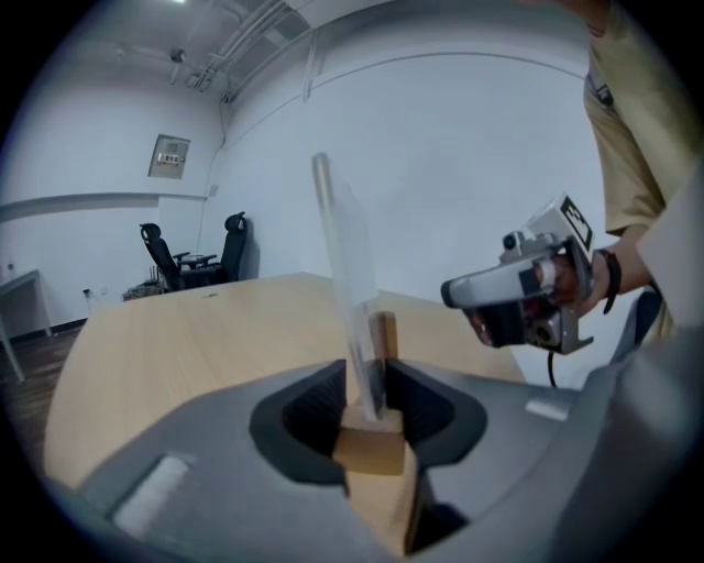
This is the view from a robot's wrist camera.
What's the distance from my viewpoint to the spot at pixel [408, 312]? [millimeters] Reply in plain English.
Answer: The estimated depth of the spot at pixel [408, 312] from the camera is 538 mm.
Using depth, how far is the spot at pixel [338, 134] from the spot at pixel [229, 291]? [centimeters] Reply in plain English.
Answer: The direct distance between the spot at pixel [338, 134] and the spot at pixel [229, 291] works out to 98.3 cm.
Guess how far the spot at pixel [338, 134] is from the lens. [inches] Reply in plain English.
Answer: The spot at pixel [338, 134] has a depth from the camera of 30.3 in.
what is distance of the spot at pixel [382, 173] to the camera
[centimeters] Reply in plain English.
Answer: The spot at pixel [382, 173] is at a depth of 69.9 cm.
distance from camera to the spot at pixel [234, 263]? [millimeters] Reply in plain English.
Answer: The camera is separated from the spot at pixel [234, 263] by 1128 mm.
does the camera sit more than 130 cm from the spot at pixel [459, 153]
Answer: No.
